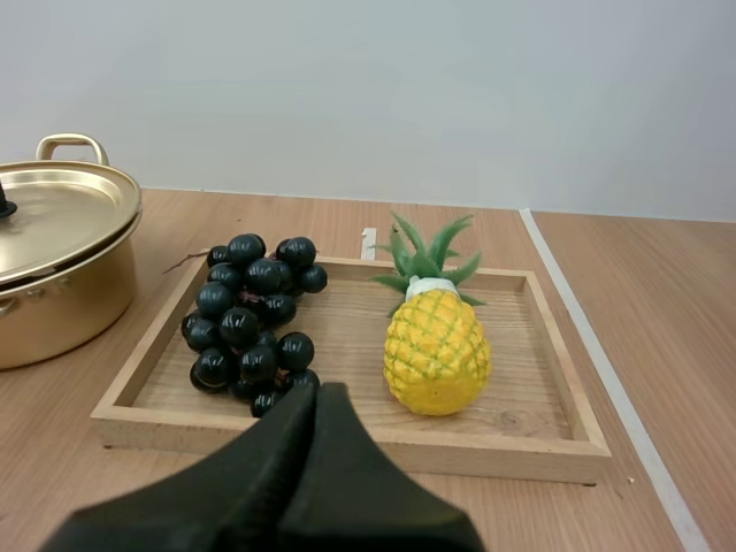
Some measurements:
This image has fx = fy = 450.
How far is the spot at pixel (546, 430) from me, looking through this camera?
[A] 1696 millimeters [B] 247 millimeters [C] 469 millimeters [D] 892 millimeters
B
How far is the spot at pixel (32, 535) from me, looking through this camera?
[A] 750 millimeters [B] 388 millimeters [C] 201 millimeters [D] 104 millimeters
C
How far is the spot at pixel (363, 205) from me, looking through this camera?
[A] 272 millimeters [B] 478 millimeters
B
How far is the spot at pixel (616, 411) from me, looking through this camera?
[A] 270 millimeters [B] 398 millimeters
A
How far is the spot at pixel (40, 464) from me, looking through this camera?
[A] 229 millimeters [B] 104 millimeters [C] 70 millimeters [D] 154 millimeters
A
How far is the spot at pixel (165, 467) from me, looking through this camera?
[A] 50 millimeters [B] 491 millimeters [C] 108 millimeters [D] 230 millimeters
D
